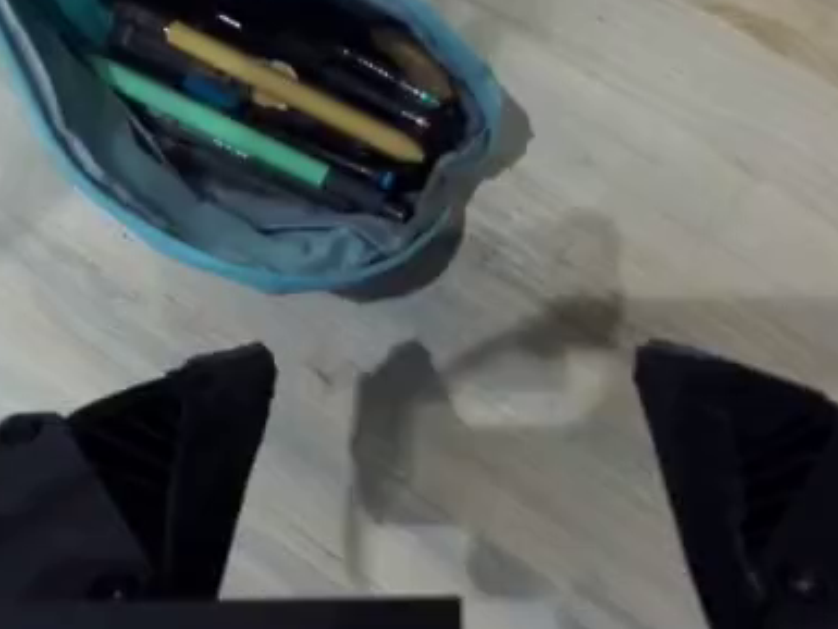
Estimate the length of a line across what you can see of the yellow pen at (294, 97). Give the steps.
True size ≈ 11.2 cm
Endpoints: (169, 35), (418, 160)
Apparent size = √((418 - 169)² + (160 - 35)²) = 279 px
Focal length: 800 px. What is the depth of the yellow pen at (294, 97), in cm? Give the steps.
Distance = focal length · true size / apparent size = 800 · 11.2 / 279 = 32.1 cm
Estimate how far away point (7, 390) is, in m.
0.36
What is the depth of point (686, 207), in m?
0.32
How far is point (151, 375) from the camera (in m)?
0.35
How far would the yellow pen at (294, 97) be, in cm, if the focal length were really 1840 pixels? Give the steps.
Distance = focal length · true size / apparent size = 1840 · 11.2 / 279 = 73.9 cm
